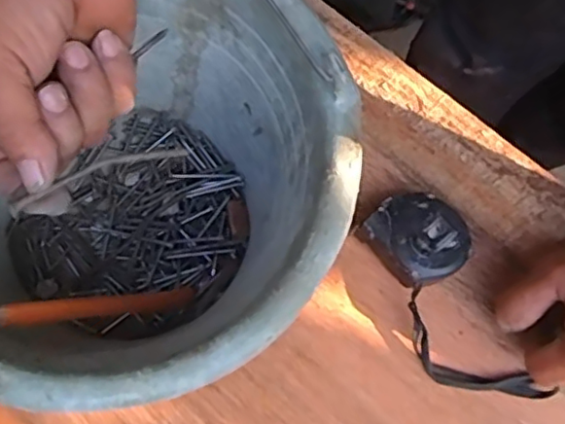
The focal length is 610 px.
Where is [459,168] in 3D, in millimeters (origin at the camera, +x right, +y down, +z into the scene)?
(119, -29, 417)

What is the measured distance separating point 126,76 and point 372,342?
24.3cm

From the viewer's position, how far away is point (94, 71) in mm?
293

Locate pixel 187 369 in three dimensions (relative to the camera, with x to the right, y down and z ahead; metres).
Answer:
(-0.040, 0.065, 0.252)

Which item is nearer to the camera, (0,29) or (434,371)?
(0,29)

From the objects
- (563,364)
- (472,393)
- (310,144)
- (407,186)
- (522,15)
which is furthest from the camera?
(522,15)

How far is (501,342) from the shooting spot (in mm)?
433

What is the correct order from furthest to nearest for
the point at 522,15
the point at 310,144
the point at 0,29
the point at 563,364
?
1. the point at 522,15
2. the point at 563,364
3. the point at 310,144
4. the point at 0,29

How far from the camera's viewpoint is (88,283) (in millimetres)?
411

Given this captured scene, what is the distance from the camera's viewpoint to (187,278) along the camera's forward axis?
1.340 feet

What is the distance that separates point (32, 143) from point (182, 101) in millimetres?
169

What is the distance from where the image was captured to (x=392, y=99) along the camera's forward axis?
16.58 inches

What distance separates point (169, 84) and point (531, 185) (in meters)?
0.251

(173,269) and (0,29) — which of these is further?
(173,269)

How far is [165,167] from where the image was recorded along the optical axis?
0.436 m

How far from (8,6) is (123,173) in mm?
187

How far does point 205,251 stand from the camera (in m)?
0.410

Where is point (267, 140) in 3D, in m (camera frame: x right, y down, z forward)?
(-0.009, -0.044, 0.373)

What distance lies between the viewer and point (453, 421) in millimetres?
414

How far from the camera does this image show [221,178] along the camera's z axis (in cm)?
42.9

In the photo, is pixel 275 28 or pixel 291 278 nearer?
pixel 291 278

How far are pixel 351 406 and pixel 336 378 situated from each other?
0.020m

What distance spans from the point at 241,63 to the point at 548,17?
33.3 centimetres
